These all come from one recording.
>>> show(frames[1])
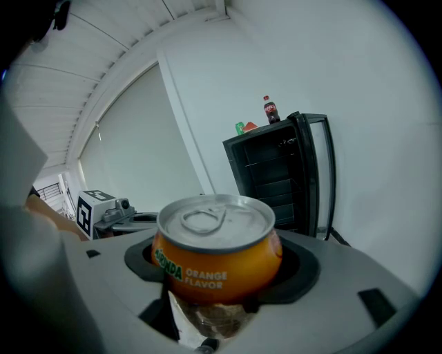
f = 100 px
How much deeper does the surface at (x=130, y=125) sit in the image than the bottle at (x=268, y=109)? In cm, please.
54.9 cm
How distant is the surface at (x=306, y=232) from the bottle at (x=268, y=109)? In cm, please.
75.2 cm
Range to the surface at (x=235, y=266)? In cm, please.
6.2 cm
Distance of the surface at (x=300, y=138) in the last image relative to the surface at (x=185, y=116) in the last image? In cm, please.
93.8 cm
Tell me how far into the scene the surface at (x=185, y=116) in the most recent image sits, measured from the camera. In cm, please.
88.1 cm
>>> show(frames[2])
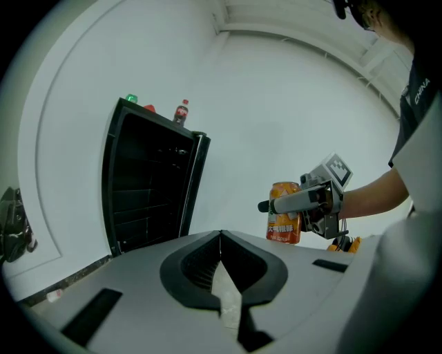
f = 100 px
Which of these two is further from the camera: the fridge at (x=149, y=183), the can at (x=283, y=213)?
The fridge
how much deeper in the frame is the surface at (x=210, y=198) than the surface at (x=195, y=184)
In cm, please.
36.5 cm
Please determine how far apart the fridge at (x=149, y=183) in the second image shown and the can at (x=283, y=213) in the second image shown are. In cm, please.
76.5 cm
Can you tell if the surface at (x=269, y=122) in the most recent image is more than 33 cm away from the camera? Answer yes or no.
Yes
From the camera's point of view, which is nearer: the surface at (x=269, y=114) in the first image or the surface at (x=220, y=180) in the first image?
The surface at (x=269, y=114) in the first image
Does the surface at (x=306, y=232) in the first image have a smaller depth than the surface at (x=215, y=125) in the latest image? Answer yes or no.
Yes
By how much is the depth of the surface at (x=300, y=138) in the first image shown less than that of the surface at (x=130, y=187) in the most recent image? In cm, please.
11.9 cm
